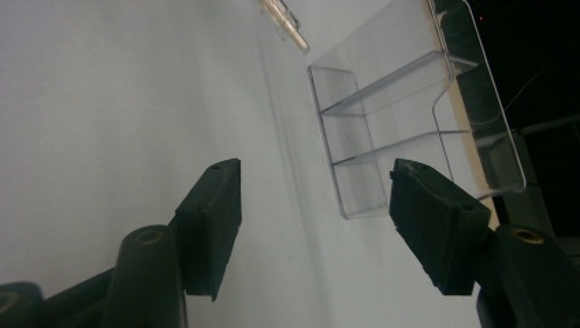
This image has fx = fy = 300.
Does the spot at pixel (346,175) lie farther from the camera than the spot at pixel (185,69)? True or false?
true
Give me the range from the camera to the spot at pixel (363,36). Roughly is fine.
0.20 meters
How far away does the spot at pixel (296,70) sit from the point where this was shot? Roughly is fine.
0.23 meters
